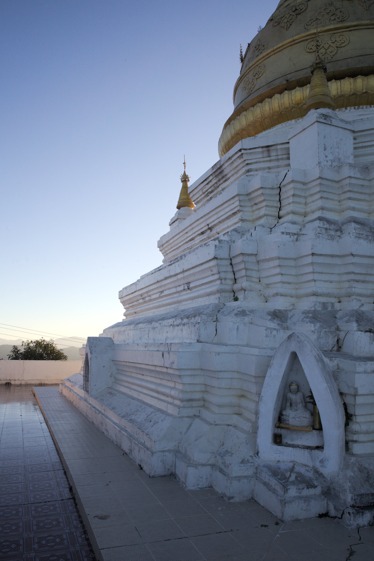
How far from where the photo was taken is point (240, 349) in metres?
4.83

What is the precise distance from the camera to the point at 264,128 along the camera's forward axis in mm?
8902

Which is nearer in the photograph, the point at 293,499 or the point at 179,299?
the point at 293,499

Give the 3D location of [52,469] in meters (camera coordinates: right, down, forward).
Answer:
(-1.66, 2.34, 5.27)

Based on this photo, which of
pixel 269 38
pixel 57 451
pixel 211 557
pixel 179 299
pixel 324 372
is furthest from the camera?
pixel 269 38

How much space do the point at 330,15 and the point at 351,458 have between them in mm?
8693

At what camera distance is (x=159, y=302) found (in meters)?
8.37

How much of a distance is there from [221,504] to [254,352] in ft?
4.89

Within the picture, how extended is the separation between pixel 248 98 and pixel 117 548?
8.99 meters

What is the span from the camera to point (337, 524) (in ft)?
11.3

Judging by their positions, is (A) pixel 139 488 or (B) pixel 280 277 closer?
(A) pixel 139 488

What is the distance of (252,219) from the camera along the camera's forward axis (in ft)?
21.2

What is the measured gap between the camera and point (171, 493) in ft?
13.7

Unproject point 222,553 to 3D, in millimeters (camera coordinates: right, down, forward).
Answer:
(256, 1978, 3102)

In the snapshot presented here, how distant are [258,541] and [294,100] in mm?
7640

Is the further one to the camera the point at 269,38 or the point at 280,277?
the point at 269,38

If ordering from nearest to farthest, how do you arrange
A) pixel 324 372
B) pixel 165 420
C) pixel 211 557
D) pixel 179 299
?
pixel 211 557 → pixel 324 372 → pixel 165 420 → pixel 179 299

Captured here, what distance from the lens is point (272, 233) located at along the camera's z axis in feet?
18.5

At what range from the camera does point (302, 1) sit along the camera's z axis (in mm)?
9248

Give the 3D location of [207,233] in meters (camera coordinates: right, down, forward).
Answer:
(0.37, -0.83, 7.64)

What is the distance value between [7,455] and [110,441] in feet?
4.53

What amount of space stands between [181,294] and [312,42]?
5.93m

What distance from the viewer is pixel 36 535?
3569mm
